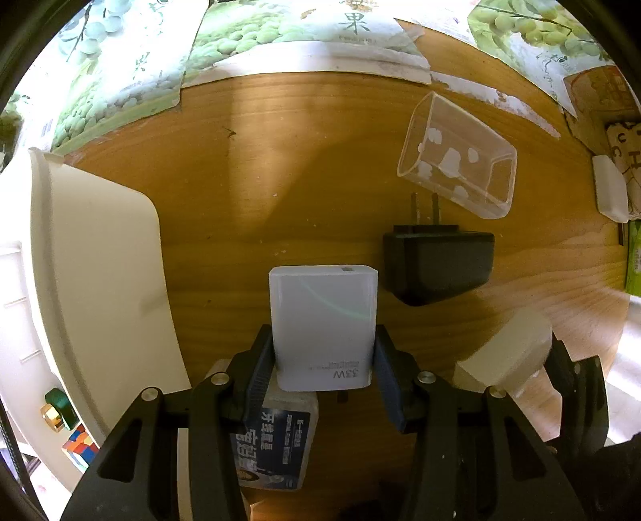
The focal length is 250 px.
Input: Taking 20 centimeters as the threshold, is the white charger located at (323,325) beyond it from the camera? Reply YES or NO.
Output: NO
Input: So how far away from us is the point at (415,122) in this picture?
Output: 11.4 centimeters
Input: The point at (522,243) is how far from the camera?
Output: 13.0 centimeters
